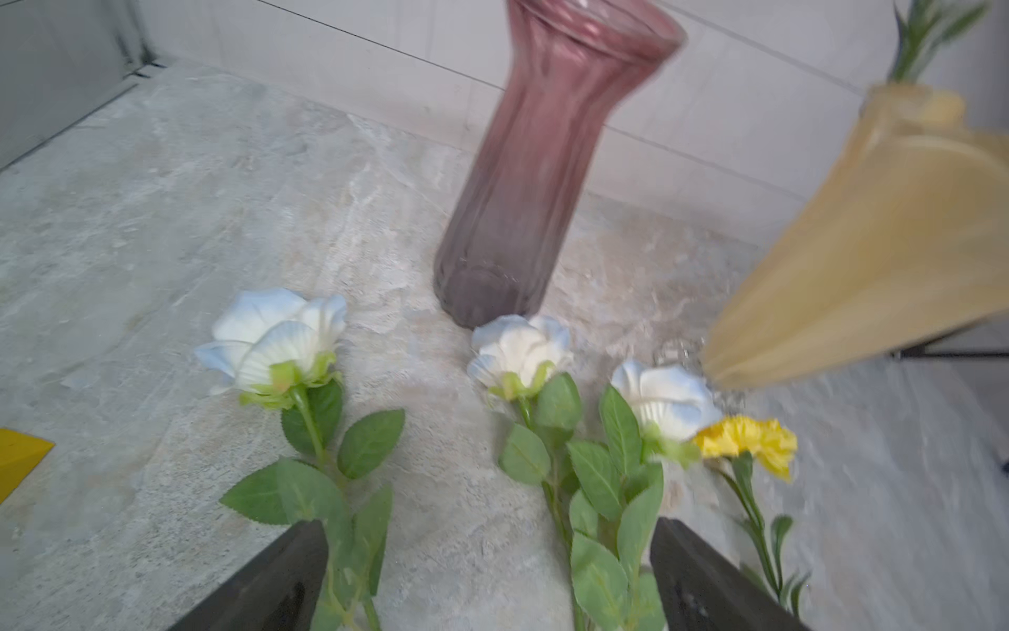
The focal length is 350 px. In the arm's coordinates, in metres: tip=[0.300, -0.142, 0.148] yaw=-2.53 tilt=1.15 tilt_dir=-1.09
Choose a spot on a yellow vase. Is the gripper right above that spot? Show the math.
Yellow vase: pixel (888, 266)
Going straight down, the gripper lands at: (423, 577)
Offset right in the picture ≈ 0.210 m
Offset up in the picture ≈ 0.120 m
Picture right, in the arm's axes = (cos(yaw), sin(yaw)) = (cos(-2.53), sin(-2.53)) = (-0.819, -0.574)
Picture up, in the arm's axes = (-sin(yaw), cos(yaw)) = (0.574, -0.819)
Move = offset right * picture right + offset up * picture up = 0.210 * (-0.819, -0.574) + 0.120 * (0.574, -0.819) = (-0.103, -0.219) m
Target = tip + move = (0.300, -0.142) + (-0.103, -0.219) = (0.197, -0.361) m
Distance to move = sqrt((-0.103)^2 + (-0.219)^2) = 0.242 m
Lined up (within 0.02 m)? 0.242 >= 0.02, so no
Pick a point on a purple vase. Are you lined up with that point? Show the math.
Purple vase: pixel (590, 47)
Going straight down, the gripper lands at: (423, 577)
Offset right in the picture ≈ 0.030 m
Offset up in the picture ≈ 0.179 m
Picture right, in the arm's axes = (cos(yaw), sin(yaw)) = (cos(-2.53), sin(-2.53)) = (-0.819, -0.574)
Picture up, in the arm's axes = (-sin(yaw), cos(yaw)) = (0.574, -0.819)
Move = offset right * picture right + offset up * picture up = 0.030 * (-0.819, -0.574) + 0.179 * (0.574, -0.819) = (0.078, -0.164) m
Target = tip + move = (0.300, -0.142) + (0.078, -0.164) = (0.378, -0.306) m
Distance to move = sqrt(0.078^2 + (-0.164)^2) = 0.182 m
Lined up (within 0.02 m)? 0.182 >= 0.02, so no
